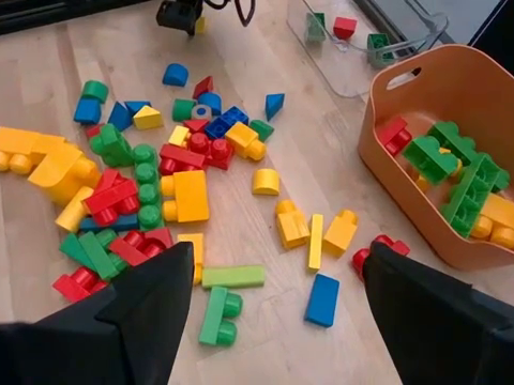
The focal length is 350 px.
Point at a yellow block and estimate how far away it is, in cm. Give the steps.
Position in the image: (184, 185)
Opposite edges: (182, 172), (187, 221)
Apparent size = √((187 − 182)² + (221 − 172)²) = 49 px
True size ≈ 6.6 cm
Distance from the camera = focal length × true size / apparent size = 350 × 6.6 / 49 = 47.1 cm
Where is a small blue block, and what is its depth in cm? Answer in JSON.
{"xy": [177, 71], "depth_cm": 56.8}
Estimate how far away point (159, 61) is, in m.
0.602
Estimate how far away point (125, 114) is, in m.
0.521
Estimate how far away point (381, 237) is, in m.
0.439
